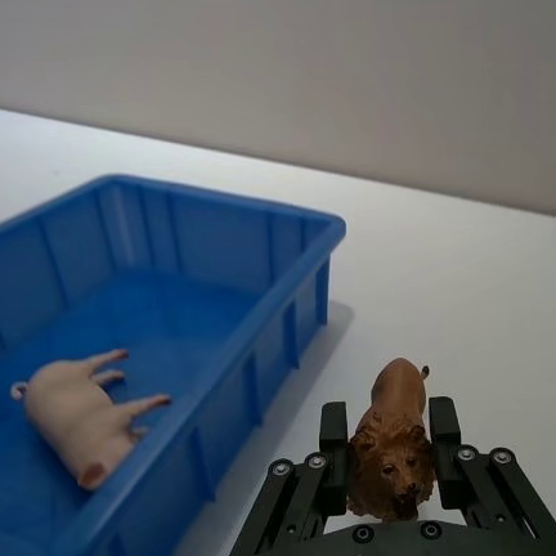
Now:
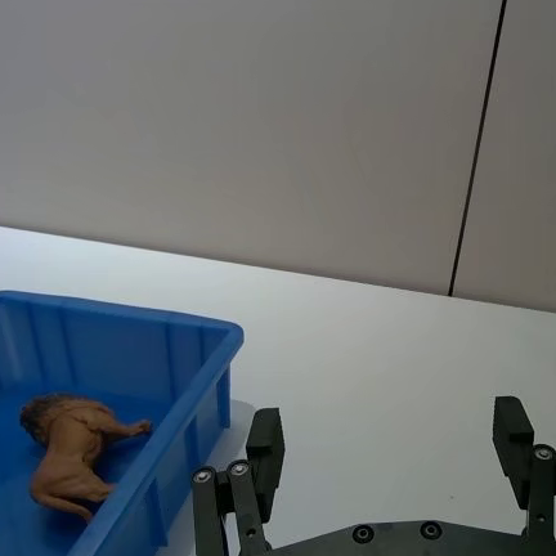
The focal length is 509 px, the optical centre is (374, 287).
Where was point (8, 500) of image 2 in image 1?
[120, 367]
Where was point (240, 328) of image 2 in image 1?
[341, 220]
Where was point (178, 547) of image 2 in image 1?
[274, 432]
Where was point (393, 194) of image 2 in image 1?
[509, 101]
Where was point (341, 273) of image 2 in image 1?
[445, 189]
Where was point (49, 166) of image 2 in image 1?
[161, 70]
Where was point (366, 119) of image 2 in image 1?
[486, 11]
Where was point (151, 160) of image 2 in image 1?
[257, 62]
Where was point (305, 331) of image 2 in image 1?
[405, 242]
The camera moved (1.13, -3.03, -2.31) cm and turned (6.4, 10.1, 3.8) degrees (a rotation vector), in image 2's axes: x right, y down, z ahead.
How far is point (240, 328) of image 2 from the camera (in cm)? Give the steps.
Match in image 1: (341, 220)
Lens distortion: small
Corrected for the turn = (341, 220) rotated by (-6.4, -10.1, -3.8) degrees = (247, 282)
Parallax in y = 282 - 328 = -46 px
Pixels from centre = 282 - 287 = -5 px
Depth = (focal length × move down - pixels from centre × move ahead) / parallax = (509 × (-3.03) - (-5) × (-2.31)) / (-46) = (-1542.27 - 11.55) / (-46) = -1553.82 / (-46) = 33.8 cm
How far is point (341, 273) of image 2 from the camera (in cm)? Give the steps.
Match in image 1: (445, 189)
Lens distortion: small
Corrected for the turn = (445, 189) rotated by (-6.4, -10.1, -3.8) degrees = (350, 246)
Parallax in y = 246 - 273 = -27 px
Pixels from centre = 246 - 287 = -41 px
Depth = (focal length × move down - pixels from centre × move ahead) / parallax = (509 × (-3.03) - (-41) × (-2.31)) / (-27) = (-1542.27 - 94.71) / (-27) = -1636.98 / (-27) = 60.6 cm
